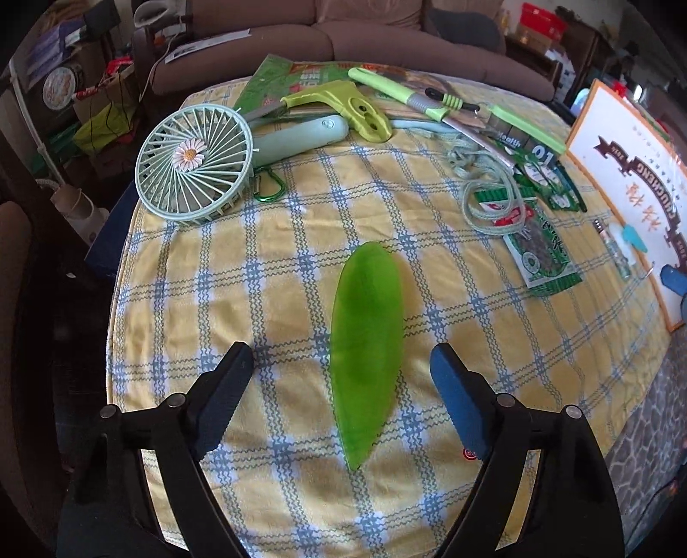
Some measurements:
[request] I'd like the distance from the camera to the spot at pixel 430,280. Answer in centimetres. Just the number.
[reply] 13.9
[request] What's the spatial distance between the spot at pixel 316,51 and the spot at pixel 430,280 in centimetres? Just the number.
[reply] 85.9
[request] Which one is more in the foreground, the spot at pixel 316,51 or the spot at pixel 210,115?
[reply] spot at pixel 210,115
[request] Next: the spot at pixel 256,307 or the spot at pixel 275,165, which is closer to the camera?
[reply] spot at pixel 256,307
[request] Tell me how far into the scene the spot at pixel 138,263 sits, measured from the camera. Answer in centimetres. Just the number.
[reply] 13.3
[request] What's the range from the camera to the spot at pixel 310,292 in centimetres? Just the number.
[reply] 13.3
